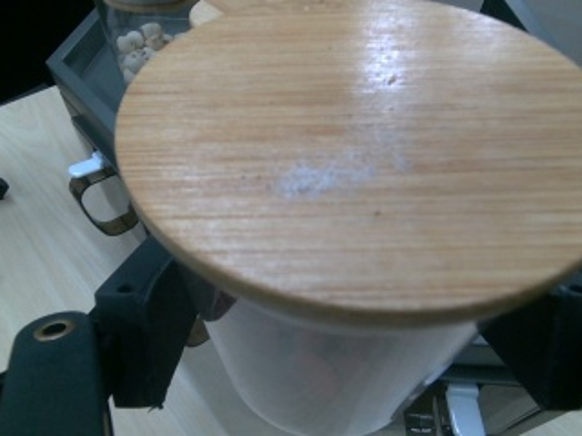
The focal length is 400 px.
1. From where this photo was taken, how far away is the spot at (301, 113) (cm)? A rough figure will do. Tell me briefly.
Approximately 6 cm.
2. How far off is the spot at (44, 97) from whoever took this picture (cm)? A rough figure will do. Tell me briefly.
The depth is 47 cm.
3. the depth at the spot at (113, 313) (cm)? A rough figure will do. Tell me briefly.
The camera is 7 cm from the spot at (113, 313).
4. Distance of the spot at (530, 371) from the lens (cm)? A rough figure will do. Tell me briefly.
7 cm or so.
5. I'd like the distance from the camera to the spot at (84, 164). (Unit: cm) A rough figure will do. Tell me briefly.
That's 24 cm.
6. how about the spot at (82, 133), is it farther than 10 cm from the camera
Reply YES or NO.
YES.
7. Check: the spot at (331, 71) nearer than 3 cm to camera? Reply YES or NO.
NO.
